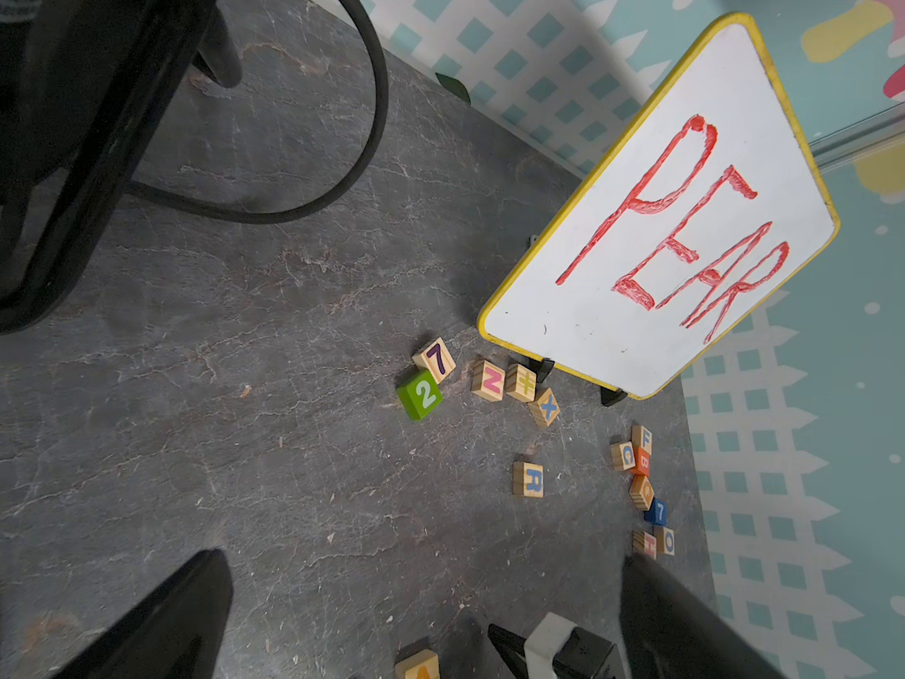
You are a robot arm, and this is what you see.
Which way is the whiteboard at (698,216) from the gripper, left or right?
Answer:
Right.
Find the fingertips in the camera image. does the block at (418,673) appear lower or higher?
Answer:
The block at (418,673) is lower in the camera image.
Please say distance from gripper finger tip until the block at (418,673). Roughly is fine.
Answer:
Around 27 centimetres, I'd say.
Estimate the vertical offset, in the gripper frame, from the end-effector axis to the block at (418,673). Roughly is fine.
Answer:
Move the gripper 25 centimetres down.
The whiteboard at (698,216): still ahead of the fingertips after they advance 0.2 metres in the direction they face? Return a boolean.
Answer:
True
